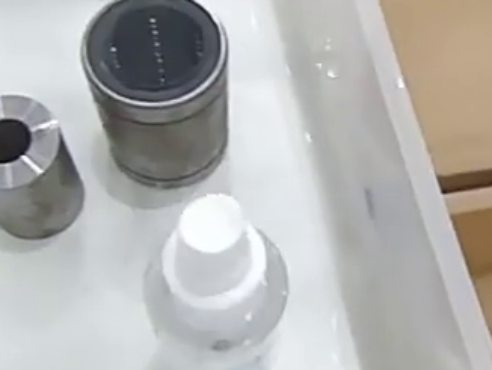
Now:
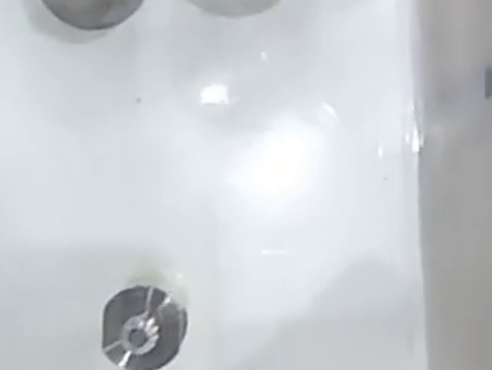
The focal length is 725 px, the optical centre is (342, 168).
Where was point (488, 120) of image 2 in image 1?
[379, 238]
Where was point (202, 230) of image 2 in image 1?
out of view
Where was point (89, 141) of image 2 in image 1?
[44, 335]
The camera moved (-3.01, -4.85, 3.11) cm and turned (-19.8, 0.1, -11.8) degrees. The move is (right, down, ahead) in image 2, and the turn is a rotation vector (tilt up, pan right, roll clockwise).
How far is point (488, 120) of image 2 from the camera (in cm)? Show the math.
Match in image 1: (379, 238)
Lens distortion: small
Corrected for the turn = (379, 238) rotated by (19.8, -0.1, 11.8) degrees = (390, -8)
Parallax in y = -8 − 120 = -128 px
Pixels from centre = -8 − 168 = -176 px
Depth = (focal length × move down − pixels from centre × move ahead) ÷ parallax = (725 × (-4.85) − (-176) × 3.11) ÷ (-128) = (-3516.25 − (-547.36)) ÷ (-128) = -2968.89 ÷ (-128) = 23.2 cm
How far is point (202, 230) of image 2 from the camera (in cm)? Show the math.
Match in image 1: out of view, so can't triangulate
Depth ≈ 25.8 cm
